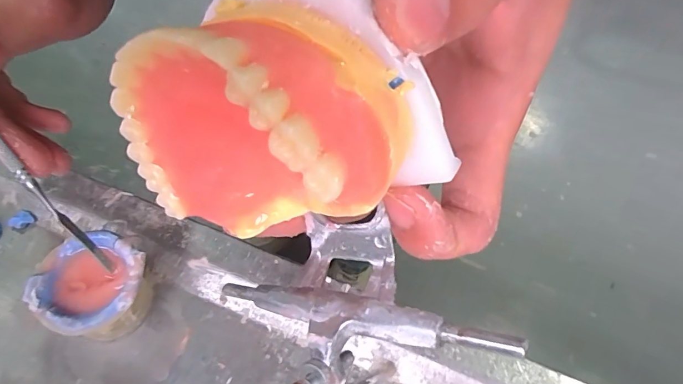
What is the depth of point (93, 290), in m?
0.178
